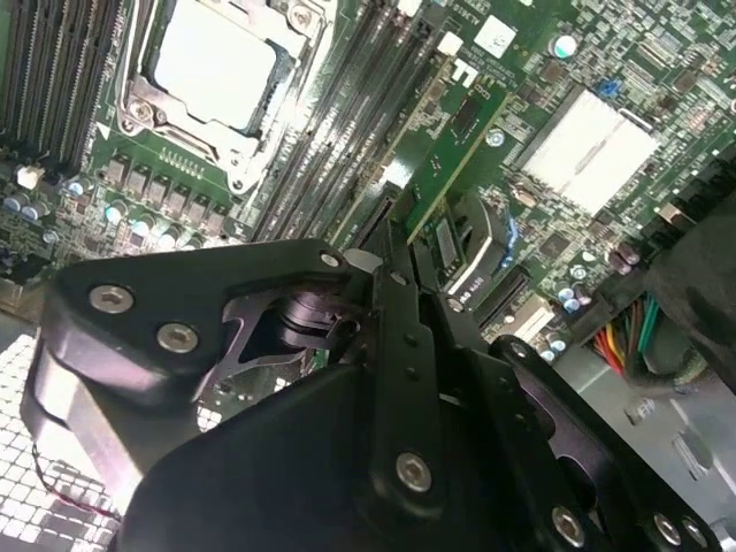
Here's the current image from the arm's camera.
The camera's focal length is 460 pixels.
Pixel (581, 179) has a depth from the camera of 8.0 inches.
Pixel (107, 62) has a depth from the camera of 7.7 inches.
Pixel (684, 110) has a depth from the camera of 7.8 inches.
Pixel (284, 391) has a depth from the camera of 3.1 inches.
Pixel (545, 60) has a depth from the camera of 7.5 inches.
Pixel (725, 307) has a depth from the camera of 6.8 inches.
